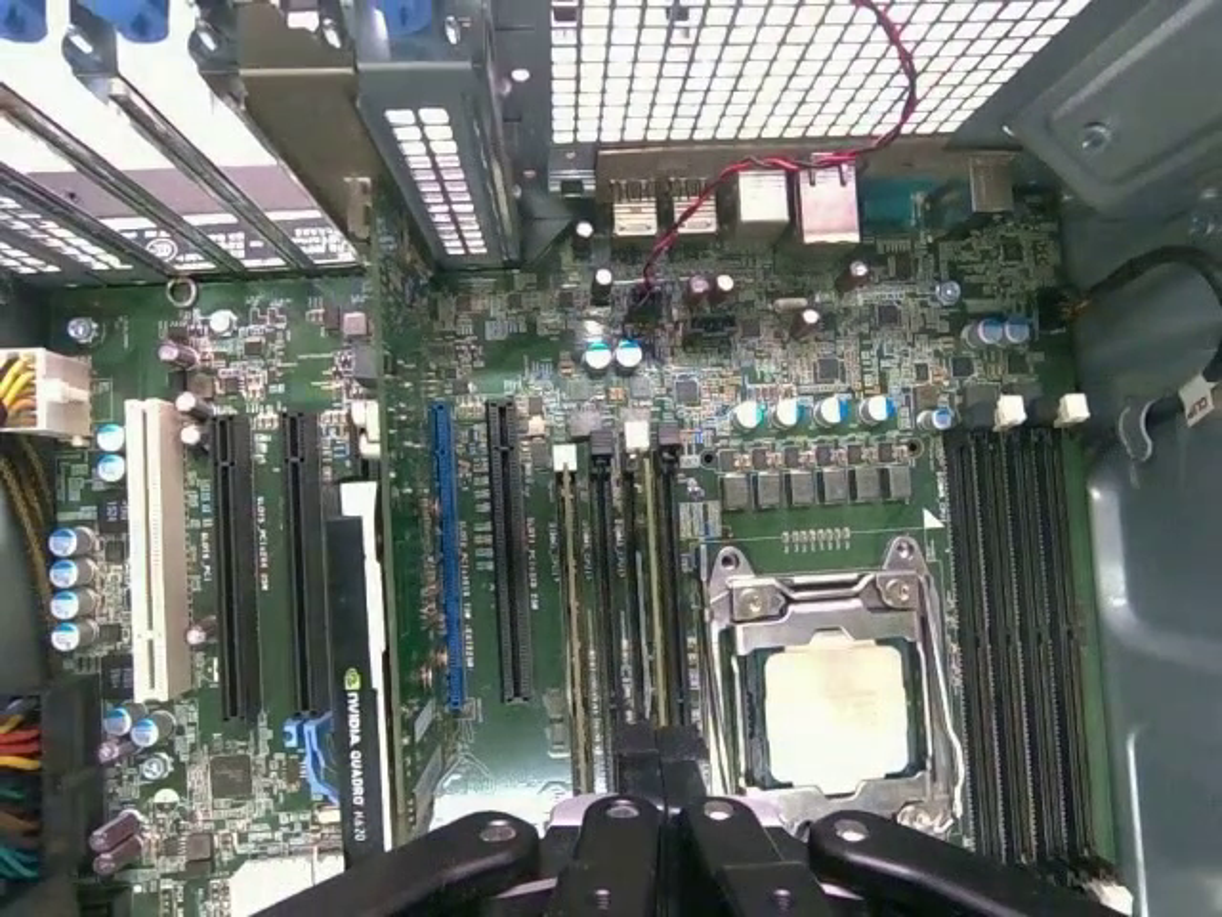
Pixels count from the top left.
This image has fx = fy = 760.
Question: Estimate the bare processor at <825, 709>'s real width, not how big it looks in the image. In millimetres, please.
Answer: 44 mm

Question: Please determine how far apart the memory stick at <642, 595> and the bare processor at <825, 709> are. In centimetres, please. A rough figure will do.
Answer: 7 cm

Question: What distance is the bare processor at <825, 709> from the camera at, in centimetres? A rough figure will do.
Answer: 23 cm

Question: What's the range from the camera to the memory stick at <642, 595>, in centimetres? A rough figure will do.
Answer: 23 cm

